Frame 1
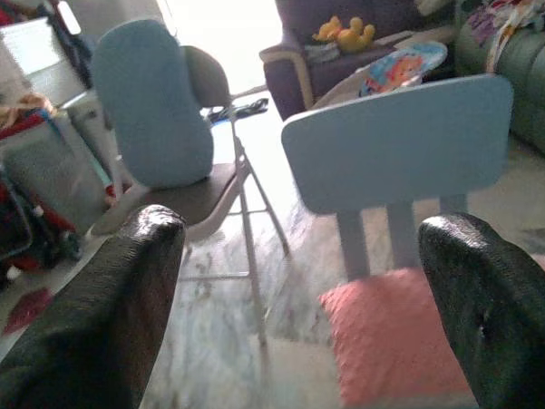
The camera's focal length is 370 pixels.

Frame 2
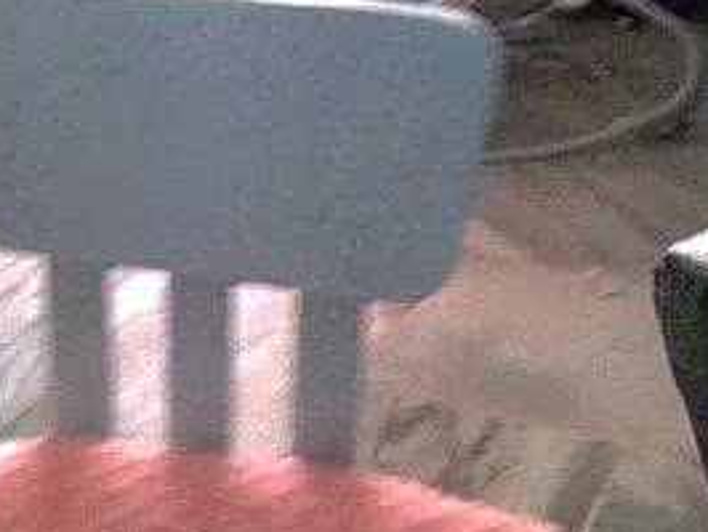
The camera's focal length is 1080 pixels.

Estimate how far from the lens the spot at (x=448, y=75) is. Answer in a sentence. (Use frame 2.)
Seen from the camera, the spot at (x=448, y=75) lies at a depth of 60.4 cm.
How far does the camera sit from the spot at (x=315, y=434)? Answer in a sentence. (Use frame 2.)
The spot at (x=315, y=434) appears at a camera distance of 71.4 cm.
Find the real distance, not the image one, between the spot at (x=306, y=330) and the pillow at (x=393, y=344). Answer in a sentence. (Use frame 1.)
The actual distance between the spot at (x=306, y=330) and the pillow at (x=393, y=344) is close to 53.7 cm.
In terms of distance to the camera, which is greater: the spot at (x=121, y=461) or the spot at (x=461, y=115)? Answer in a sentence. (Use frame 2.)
Ranking the spot at (x=121, y=461) and the spot at (x=461, y=115) by depth, the farther comes out as the spot at (x=121, y=461).
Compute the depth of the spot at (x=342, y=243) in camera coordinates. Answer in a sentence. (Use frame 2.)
Along the camera's viewing axis, the spot at (x=342, y=243) is 65.7 cm out.
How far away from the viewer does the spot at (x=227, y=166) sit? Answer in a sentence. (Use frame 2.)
Measured from the camera, the spot at (x=227, y=166) is 65.3 cm away.
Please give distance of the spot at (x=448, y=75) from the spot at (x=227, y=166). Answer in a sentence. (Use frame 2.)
Taking depth into account, the spot at (x=448, y=75) and the spot at (x=227, y=166) are 14.5 cm apart.
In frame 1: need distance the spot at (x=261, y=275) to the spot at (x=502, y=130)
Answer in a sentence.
The spot at (x=261, y=275) and the spot at (x=502, y=130) sit about 88.1 cm from each other.
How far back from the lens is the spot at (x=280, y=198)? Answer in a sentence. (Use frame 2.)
The spot at (x=280, y=198) lies at roughly 65.3 cm from the camera.
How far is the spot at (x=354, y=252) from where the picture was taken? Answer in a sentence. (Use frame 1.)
The distance from the camera to the spot at (x=354, y=252) is 70.3 cm.
